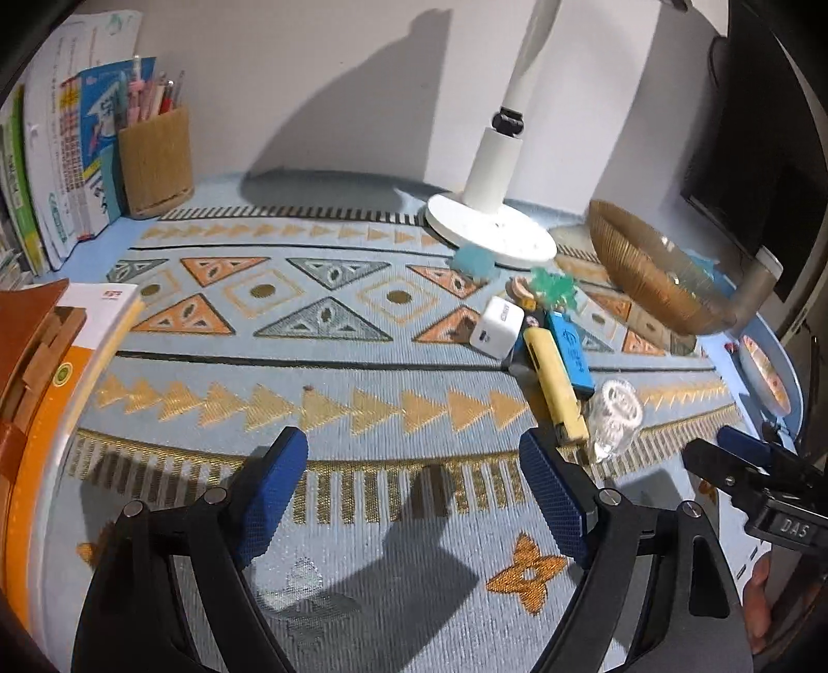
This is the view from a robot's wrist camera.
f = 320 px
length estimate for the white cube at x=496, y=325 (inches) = 1.5
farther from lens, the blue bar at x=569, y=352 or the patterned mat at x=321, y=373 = blue bar
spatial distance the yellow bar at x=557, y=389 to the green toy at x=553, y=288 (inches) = 4.4
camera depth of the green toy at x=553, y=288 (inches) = 9.9
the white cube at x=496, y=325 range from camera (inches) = 7.5
